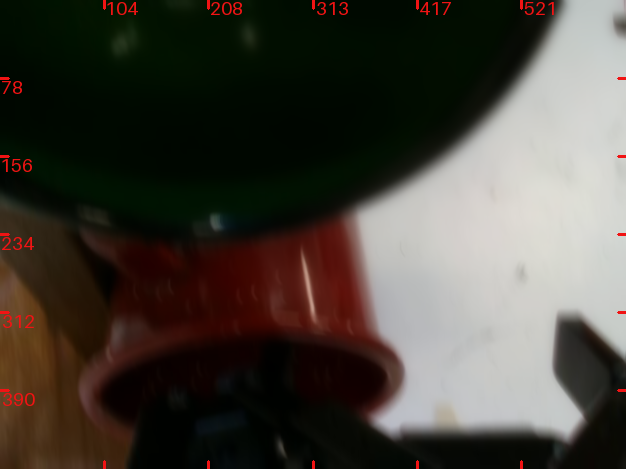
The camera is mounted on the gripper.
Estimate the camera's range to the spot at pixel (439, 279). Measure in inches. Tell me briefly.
12.1 inches or so.
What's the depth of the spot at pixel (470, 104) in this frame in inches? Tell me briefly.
I'd say 3.3 inches.
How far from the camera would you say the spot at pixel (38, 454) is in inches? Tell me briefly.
The camera is 9.7 inches from the spot at pixel (38, 454).
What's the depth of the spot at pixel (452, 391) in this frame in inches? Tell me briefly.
It's 11.0 inches away.
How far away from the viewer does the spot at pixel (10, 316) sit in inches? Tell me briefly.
It's roughly 10.9 inches from the lens.
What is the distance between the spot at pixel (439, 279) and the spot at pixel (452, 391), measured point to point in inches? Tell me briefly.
roughly 2.3 inches
